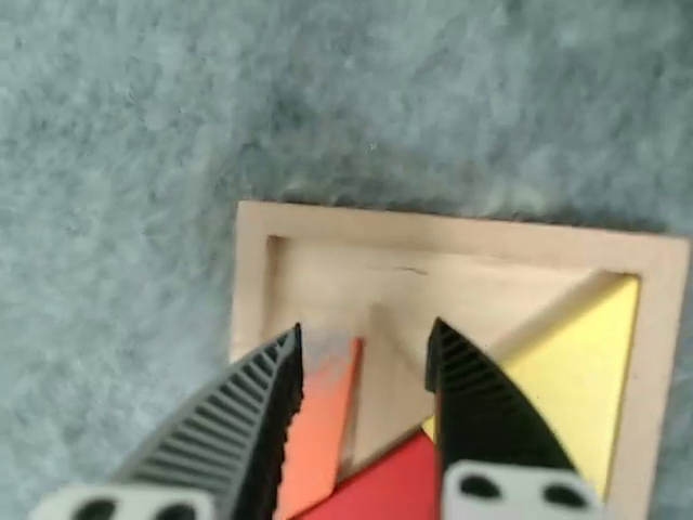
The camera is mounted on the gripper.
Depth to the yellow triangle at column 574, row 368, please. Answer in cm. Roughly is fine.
13 cm.
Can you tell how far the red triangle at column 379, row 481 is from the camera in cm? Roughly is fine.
14 cm.
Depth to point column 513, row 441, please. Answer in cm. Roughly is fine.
8 cm.
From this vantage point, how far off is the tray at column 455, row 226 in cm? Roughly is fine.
14 cm.
